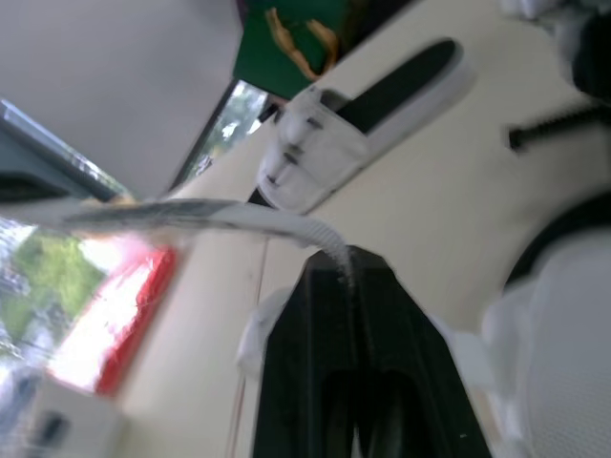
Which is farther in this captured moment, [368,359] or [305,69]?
[305,69]

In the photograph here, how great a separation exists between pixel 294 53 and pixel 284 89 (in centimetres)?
8.2

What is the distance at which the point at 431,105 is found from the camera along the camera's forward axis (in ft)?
0.888

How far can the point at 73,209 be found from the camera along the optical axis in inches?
4.37

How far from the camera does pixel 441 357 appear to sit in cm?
6.2

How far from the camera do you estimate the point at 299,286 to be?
2.87 inches

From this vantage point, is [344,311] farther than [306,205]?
No

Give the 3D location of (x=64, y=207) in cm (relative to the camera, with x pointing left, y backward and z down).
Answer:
(7.4, -11.4, -0.7)

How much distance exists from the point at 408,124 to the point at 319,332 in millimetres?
246

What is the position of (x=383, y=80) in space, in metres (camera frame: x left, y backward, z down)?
(-0.069, -0.335, -0.134)

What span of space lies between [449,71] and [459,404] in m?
0.280

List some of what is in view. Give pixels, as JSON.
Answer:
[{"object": "strap", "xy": [221, 215]}]

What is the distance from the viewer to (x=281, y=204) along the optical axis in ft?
1.034

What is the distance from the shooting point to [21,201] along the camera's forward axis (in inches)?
4.74

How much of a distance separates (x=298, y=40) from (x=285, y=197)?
2.058 ft

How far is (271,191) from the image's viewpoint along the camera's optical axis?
317mm

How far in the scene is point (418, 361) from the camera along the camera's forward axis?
0.197ft

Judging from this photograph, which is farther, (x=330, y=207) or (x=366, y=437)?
(x=330, y=207)
